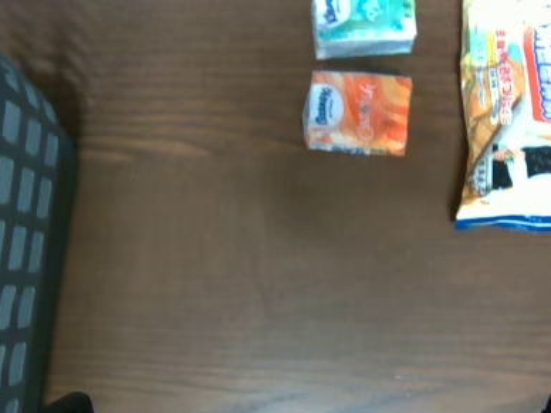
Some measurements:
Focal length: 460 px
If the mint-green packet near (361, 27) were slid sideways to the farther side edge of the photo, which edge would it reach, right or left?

left

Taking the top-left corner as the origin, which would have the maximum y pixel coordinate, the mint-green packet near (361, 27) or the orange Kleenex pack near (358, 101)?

the orange Kleenex pack

